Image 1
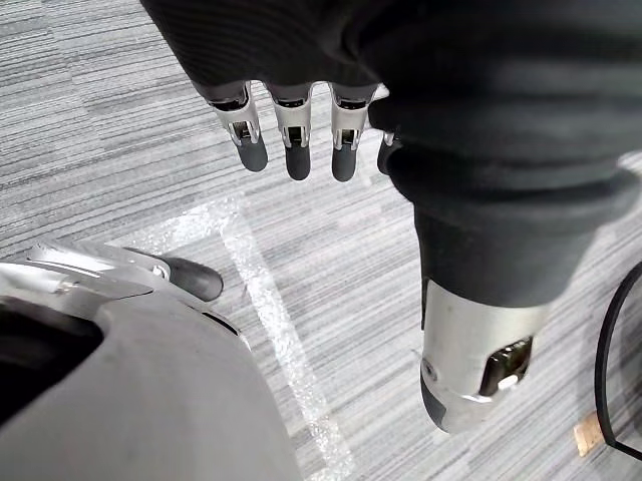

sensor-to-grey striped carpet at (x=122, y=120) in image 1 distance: 18.6 inches
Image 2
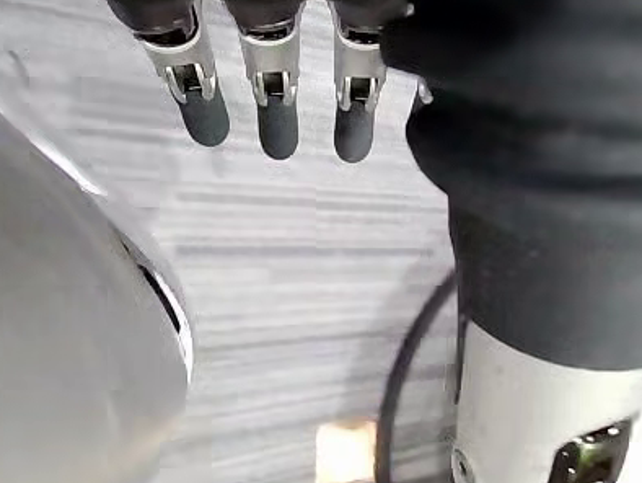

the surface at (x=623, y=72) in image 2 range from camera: 1.9 inches
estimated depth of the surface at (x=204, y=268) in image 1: 20.0 inches
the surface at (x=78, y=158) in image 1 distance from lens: 18.0 inches
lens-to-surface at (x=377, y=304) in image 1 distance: 25.0 inches
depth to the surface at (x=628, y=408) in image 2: 3.0 inches
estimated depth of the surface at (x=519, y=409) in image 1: 30.7 inches
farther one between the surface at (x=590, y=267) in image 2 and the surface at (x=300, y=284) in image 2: the surface at (x=300, y=284) in image 2
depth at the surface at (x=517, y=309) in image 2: 2.8 inches
